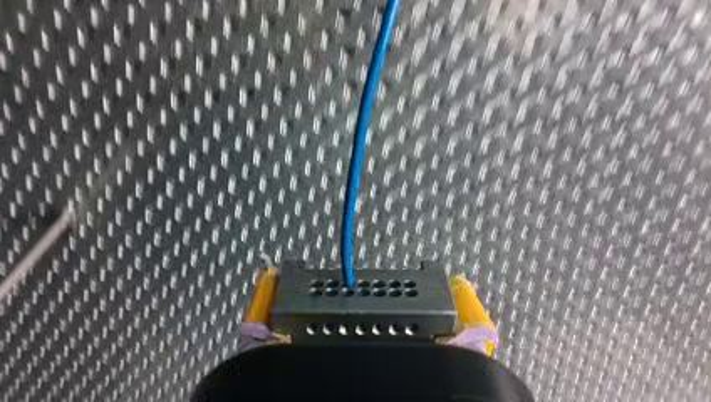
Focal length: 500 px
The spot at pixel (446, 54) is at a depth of 27.6 centimetres.
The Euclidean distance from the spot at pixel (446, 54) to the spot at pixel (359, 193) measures 10.1 centimetres.
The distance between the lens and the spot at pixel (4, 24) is 26.9 centimetres.
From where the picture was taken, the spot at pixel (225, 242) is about 35.1 centimetres away.
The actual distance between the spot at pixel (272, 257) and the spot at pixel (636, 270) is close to 25.9 centimetres.
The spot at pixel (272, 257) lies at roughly 35.8 centimetres from the camera.
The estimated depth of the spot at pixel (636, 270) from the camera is 36.1 centimetres.
